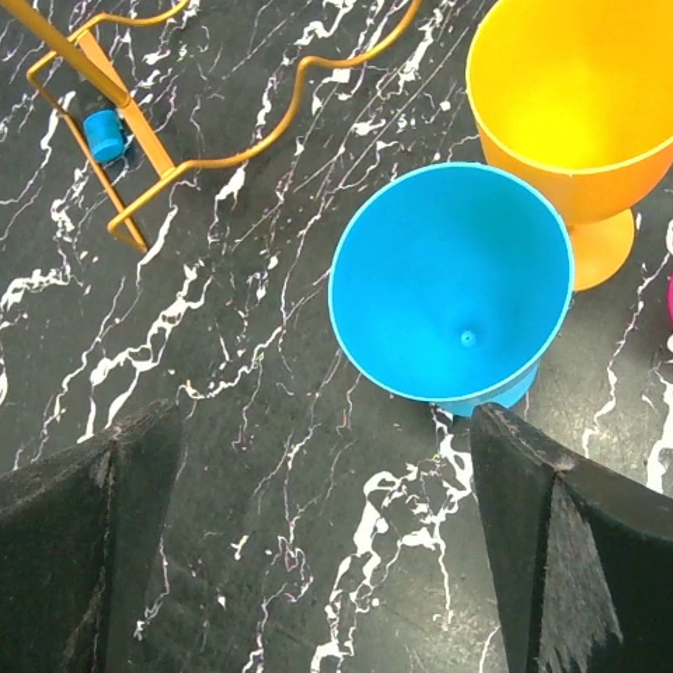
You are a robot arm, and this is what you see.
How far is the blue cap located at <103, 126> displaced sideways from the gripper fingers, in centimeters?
Left: 17.6 cm.

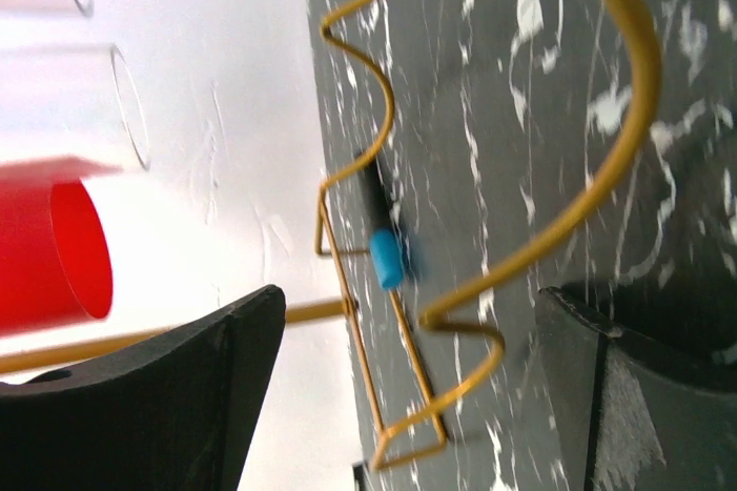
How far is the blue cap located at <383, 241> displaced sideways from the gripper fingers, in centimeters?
Left: 2.3 cm.

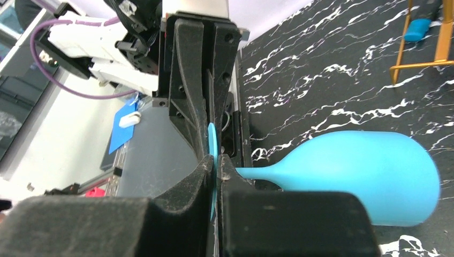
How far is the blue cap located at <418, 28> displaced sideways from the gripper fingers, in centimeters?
Right: 32.2 cm.

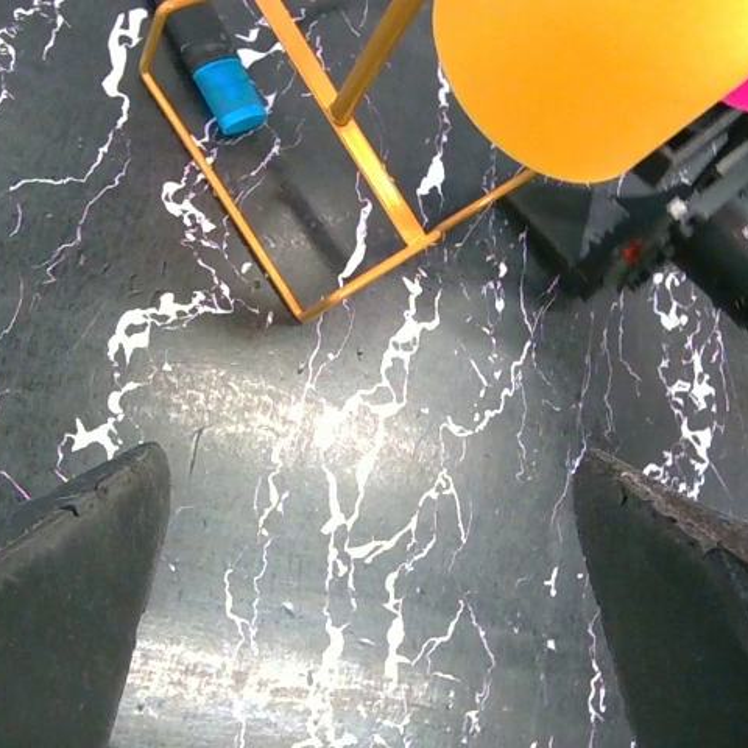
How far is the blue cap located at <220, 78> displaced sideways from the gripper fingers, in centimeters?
Left: 7.8 cm.

